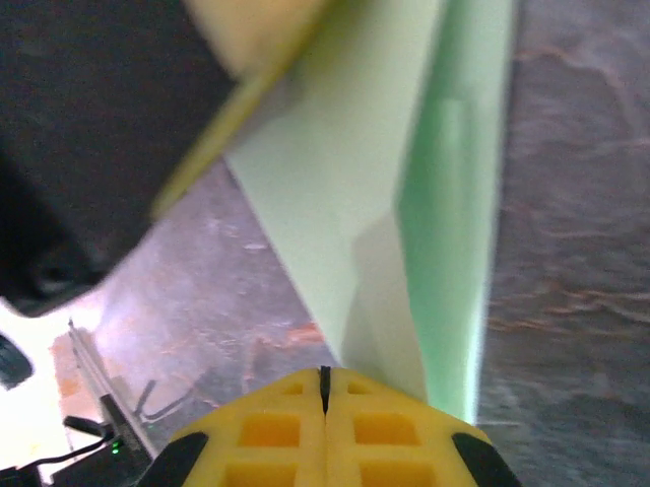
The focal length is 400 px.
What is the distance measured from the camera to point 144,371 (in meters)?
0.279

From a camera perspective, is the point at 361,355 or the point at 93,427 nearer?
the point at 361,355

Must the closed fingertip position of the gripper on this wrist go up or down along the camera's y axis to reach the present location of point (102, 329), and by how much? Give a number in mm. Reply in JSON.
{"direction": "down", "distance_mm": 51}

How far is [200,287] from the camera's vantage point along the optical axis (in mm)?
163

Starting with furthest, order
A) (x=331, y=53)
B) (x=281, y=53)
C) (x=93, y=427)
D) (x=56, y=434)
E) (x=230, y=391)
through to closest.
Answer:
(x=56, y=434) > (x=93, y=427) > (x=230, y=391) > (x=331, y=53) > (x=281, y=53)

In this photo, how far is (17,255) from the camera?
0.063 m

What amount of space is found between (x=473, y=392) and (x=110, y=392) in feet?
1.564

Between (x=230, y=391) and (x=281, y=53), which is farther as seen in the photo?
(x=230, y=391)

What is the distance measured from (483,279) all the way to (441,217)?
0.041 feet

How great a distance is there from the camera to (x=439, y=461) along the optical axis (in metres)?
0.057

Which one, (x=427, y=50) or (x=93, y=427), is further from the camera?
(x=93, y=427)

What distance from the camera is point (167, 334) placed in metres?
0.216

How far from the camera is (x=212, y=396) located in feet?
0.602

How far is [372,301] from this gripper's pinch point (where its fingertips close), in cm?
2.6

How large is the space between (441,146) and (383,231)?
1.9cm

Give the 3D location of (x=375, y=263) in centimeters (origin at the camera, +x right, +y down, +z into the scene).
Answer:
(0.9, 0.5, 8.0)

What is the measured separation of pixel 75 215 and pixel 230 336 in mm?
107

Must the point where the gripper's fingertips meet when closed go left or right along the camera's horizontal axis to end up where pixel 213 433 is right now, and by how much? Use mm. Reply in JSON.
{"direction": "left", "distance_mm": 19}

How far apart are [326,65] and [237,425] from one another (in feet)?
0.224

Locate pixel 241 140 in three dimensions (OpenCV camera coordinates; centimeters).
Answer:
(-2.4, -2.7, 10.9)

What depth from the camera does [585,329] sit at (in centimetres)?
5.7

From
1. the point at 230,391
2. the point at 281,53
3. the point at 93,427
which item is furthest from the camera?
the point at 93,427

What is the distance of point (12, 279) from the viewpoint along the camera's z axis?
6.3cm

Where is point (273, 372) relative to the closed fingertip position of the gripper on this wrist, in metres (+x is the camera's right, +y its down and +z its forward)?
(-0.019, 0.009, 0.039)

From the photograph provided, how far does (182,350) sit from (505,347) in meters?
0.175

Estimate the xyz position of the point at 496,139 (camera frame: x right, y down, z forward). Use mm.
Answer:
(25, -15, 60)

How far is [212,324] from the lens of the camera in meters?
0.163
